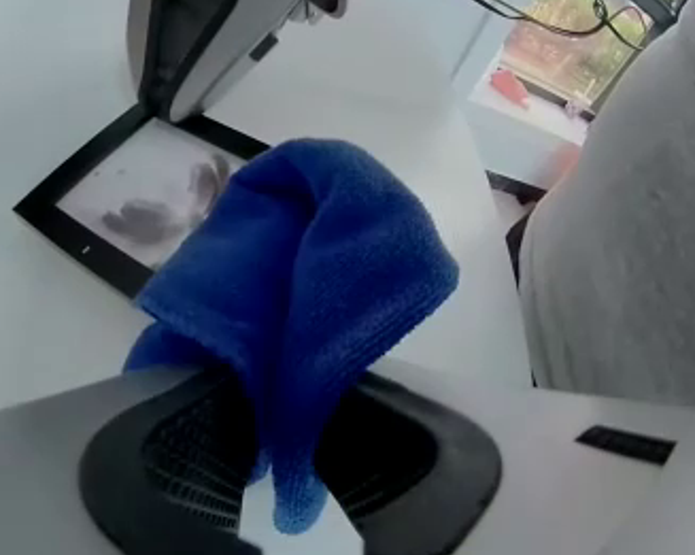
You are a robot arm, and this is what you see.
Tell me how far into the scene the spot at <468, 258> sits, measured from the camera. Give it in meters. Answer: 0.203 m
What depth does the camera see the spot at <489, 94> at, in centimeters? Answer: 113.0 cm
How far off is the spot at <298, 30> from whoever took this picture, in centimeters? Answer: 26.2 cm
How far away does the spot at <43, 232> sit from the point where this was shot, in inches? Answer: 4.1 in
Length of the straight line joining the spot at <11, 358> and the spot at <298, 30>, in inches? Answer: 13.9 in
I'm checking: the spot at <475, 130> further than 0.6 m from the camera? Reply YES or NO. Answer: YES
